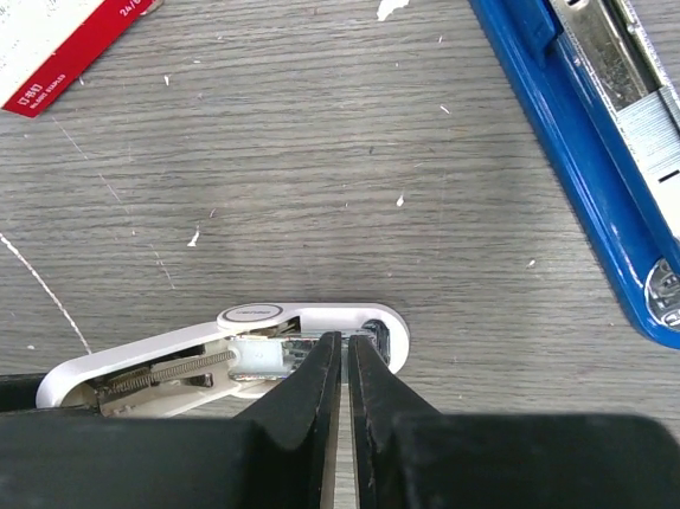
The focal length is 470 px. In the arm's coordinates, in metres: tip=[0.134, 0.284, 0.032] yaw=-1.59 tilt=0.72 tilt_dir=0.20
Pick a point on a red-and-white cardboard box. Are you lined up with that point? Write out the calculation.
Red-and-white cardboard box: at (38, 44)
Spot straight below the gripper: (351, 336)
Gap right in the picture ≈ -0.105 m
Gap up in the picture ≈ 0.098 m
Picture right, in the arm's axes = (cos(yaw), sin(yaw)) = (cos(-1.59), sin(-1.59)) = (-0.019, -1.000)
Picture up, in the arm's axes = (-sin(yaw), cos(yaw)) = (1.000, -0.019)
Move = gap right · picture right + gap up · picture up = -0.105 · (-0.019, -1.000) + 0.098 · (1.000, -0.019) = (0.100, 0.103) m
Target = tip + move = (0.134, 0.284) + (0.100, 0.103) = (0.234, 0.387) m
Distance to move = √(0.100² + 0.103²) = 0.144 m
Lined up (within 0.02 m)? 0.144 ≥ 0.02, so no
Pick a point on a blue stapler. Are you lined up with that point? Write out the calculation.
Blue stapler: at (650, 200)
Spot straight below the gripper: (351, 336)
Gap right in the picture ≈ 0.084 m
Gap up in the picture ≈ 0.046 m
Picture right, in the arm's axes = (cos(yaw), sin(yaw)) = (cos(-1.59), sin(-1.59)) = (-0.019, -1.000)
Picture up, in the arm's axes = (-sin(yaw), cos(yaw)) = (1.000, -0.019)
Move = gap right · picture right + gap up · picture up = 0.084 · (-0.019, -1.000) + 0.046 · (1.000, -0.019) = (0.044, -0.085) m
Target = tip + move = (0.134, 0.284) + (0.044, -0.085) = (0.178, 0.199) m
Distance to move = √(0.044² + (-0.085)²) = 0.096 m
Lined up (within 0.02 m)? 0.096 ≥ 0.02, so no
